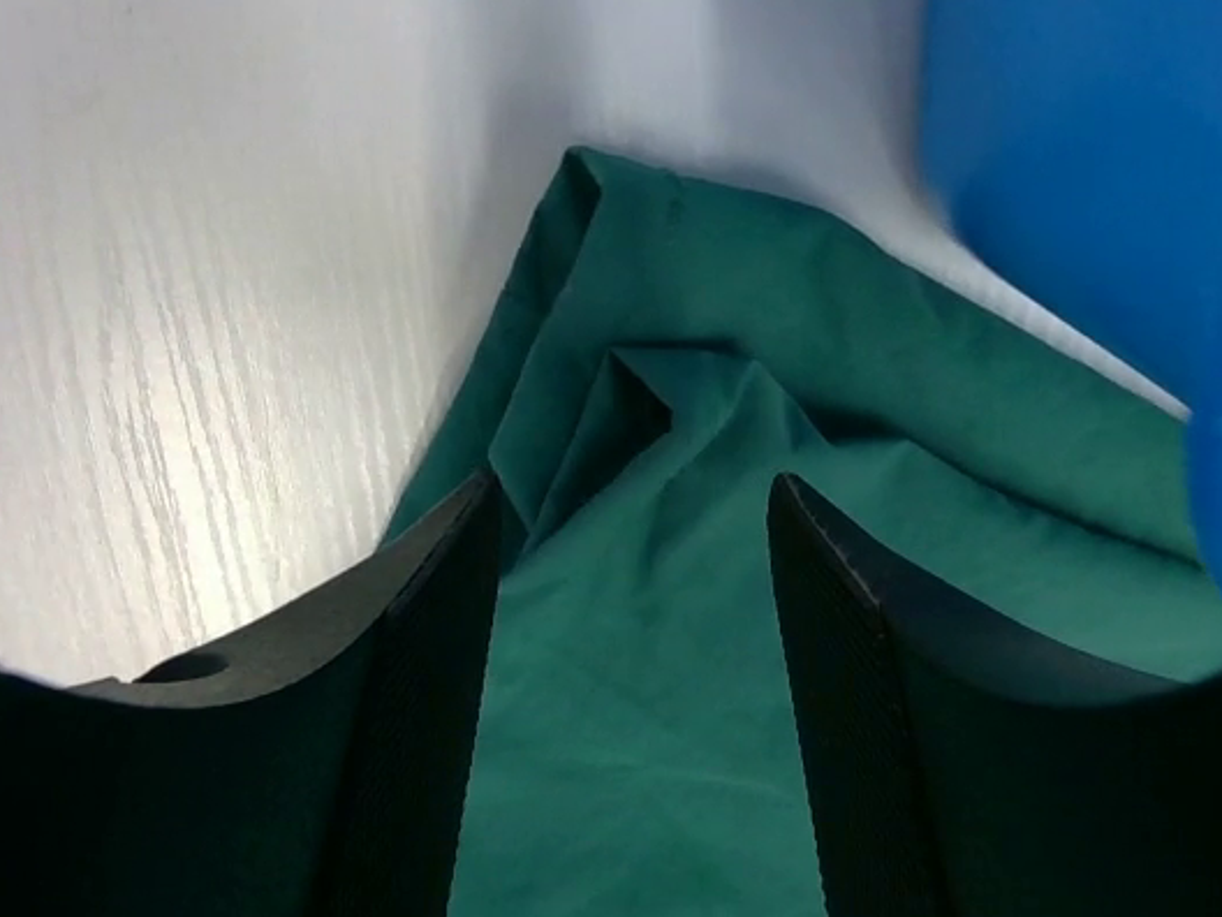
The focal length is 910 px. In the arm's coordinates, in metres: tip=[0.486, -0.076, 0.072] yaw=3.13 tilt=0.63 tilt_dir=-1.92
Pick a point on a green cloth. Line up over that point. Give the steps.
Green cloth: pixel (693, 341)
Going straight down, the gripper lands at: (589, 426)
Error right in the picture ≈ 0.023 m
Error up in the picture ≈ 0.016 m
Picture right, in the arm's axes = (cos(yaw), sin(yaw)) = (cos(3.13), sin(3.13)) = (-1.000, 0.012)
Picture up, in the arm's axes = (-sin(yaw), cos(yaw)) = (-0.012, -1.000)
Move = error right × picture right + error up × picture up = 0.023 × (-1.000, 0.012) + 0.016 × (-0.012, -1.000) = (-0.023, -0.016) m
Target = tip + move = (0.486, -0.076) + (-0.023, -0.016) = (0.463, -0.092) m
Length of the move = √((-0.023)² + (-0.016)²) = 0.028 m
Lined up to begin with (within 0.02 m)? 0.028 ≥ 0.02, so no
